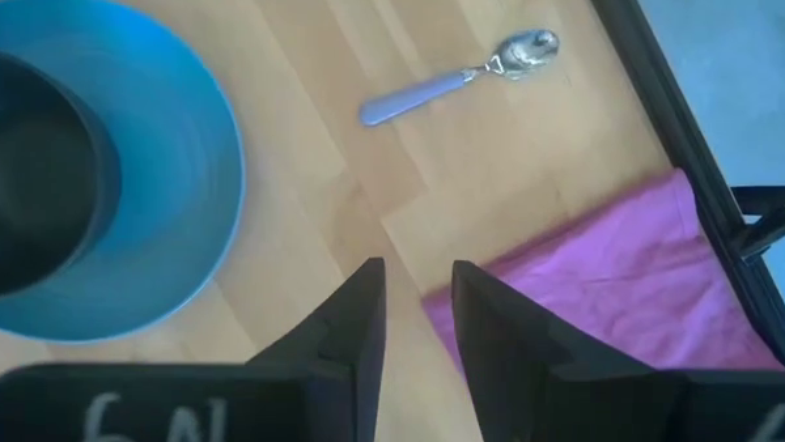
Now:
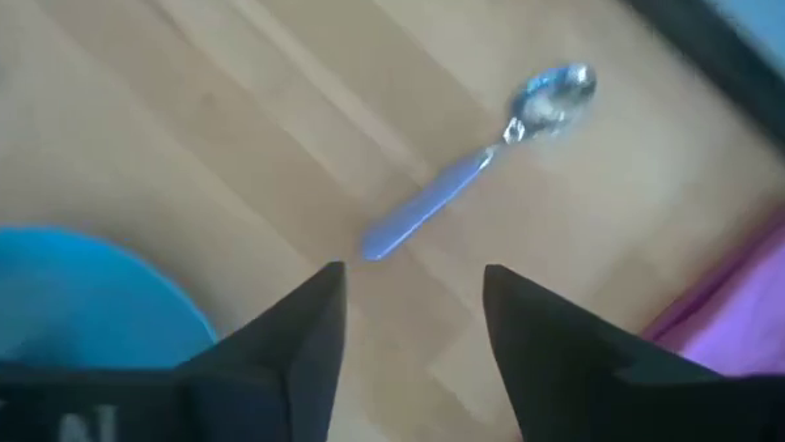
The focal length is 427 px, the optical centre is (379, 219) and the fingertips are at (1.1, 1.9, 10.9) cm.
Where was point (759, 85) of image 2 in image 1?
[656, 87]
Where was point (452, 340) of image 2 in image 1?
[405, 203]
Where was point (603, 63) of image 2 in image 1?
[567, 38]
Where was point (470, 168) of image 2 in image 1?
[456, 80]
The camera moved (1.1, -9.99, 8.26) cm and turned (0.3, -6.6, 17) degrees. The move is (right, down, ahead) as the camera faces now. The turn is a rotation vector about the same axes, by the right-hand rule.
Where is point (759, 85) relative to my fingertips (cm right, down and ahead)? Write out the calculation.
Same point in image 1: (656, 87)
Lens distortion: small
Corrected for the turn = (656, 87) rotated by (-0.3, 6.6, -17) degrees = (674, -10)
Parallax in y = -10 − 85 = -95 px
Pixels from centre = -10 − 219 = -229 px
Depth = (focal length × move down − pixels from centre × move ahead) / parallax = (427 × (-9.99) − (-229) × 8.26) / (-95) = (-4265.73 − (-1891.54)) / (-95) = -2374.19 / (-95) = 25.0 cm
Right of the camera ≈ 22.6 cm
Down from the camera ≈ -8.0 cm
From the fingertips = (right, down, depth) − fingertips = (22.6, -8.0, 25.0) − (1.1, 1.9, 10.9) = (21.5, -9.9, 14.1) cm
Between the fingers? no
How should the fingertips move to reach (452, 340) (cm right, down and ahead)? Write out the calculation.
Same point in image 1: (405, 203)
Lens distortion: small
Corrected for the turn = (405, 203) rotated by (-0.3, 6.6, -17) degrees = (449, 191)
Parallax in y = 191 − 340 = -149 px
Pixels from centre = 191 − 219 = -28 px
Depth = (focal length × move down − pixels from centre × move ahead) / parallax = (427 × (-9.99) − (-28) × 8.26) / (-149) = (-4265.73 − (-231.28)) / (-149) = -4034.45 / (-149) = 27.1 cm
Right of the camera = (x − centre x) × depth / focal length = (452 − 379) × 27.1 / 427 = 4.6 cm
Down from the camera = (y − centre y) × depth / focal length = (340 − 219) × 27.1 / 427 = 7.7 cm
From the fingertips = (right, down, depth) − fingertips = (4.6, 7.7, 27.1) − (1.1, 1.9, 10.9) = (3.5, 5.8, 16.2) cm
Between the fingers? no
